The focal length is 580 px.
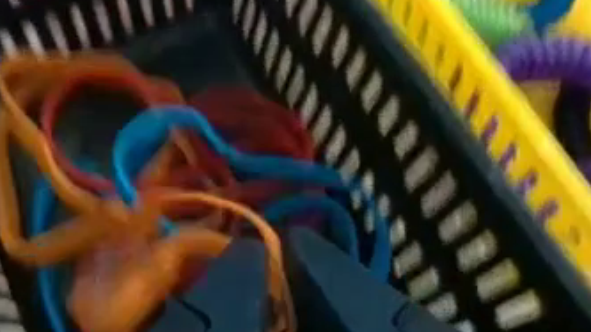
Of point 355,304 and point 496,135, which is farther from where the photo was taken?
point 496,135

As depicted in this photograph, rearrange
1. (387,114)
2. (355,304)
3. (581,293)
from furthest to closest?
(387,114) > (581,293) > (355,304)

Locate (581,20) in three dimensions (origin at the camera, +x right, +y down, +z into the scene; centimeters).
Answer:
(9.2, -4.7, 19.7)

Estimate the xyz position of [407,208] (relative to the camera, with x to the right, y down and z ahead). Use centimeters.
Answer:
(2.5, 1.0, 13.5)

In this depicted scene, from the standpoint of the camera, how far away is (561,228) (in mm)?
119

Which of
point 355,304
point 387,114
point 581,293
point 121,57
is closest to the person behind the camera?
point 355,304

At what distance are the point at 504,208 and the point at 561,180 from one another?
0.01 m

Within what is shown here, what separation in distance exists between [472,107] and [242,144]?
0.06 metres

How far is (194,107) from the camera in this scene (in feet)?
0.53

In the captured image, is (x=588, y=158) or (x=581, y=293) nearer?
(x=581, y=293)

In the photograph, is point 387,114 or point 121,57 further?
point 121,57

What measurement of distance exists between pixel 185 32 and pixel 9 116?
5.8 centimetres

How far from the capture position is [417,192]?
0.428 feet

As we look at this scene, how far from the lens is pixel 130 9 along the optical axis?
0.16 metres

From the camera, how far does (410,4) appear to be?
0.439ft

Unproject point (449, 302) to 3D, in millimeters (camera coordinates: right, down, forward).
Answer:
(34, 30, 133)

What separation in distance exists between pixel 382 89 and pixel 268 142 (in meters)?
0.04

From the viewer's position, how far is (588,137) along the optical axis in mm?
170

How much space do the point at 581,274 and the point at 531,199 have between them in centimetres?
1.9

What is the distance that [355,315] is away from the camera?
2.90 inches

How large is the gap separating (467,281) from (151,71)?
0.340 feet

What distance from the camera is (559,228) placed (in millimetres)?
119

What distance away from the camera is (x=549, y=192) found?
11.9 cm
